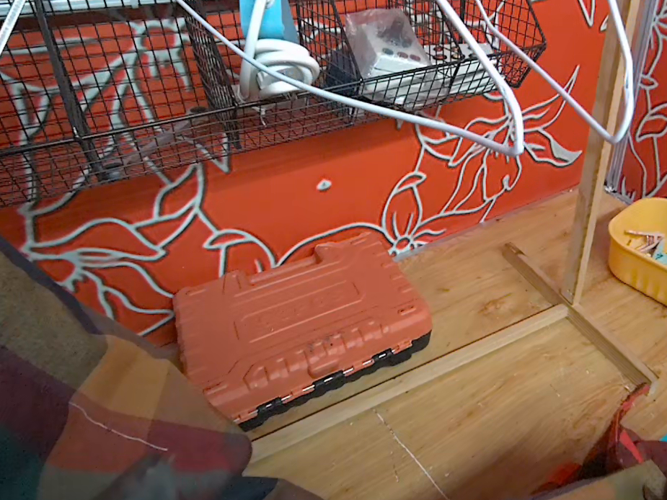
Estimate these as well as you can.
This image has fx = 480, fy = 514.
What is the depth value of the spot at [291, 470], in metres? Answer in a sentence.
Measured from the camera, the spot at [291, 470] is 0.505 metres away.

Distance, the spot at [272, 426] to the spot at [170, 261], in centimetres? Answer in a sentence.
The vector from the spot at [272, 426] to the spot at [170, 261] has a length of 22.7 centimetres.

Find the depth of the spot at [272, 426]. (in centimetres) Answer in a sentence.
The z-distance from the camera to the spot at [272, 426] is 54.3 centimetres.

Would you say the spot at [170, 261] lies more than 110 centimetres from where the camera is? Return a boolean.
false

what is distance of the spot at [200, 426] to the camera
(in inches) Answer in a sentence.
From the viewpoint of this photo, the spot at [200, 426] is 12.9 inches away.

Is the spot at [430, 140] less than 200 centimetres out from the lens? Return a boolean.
true

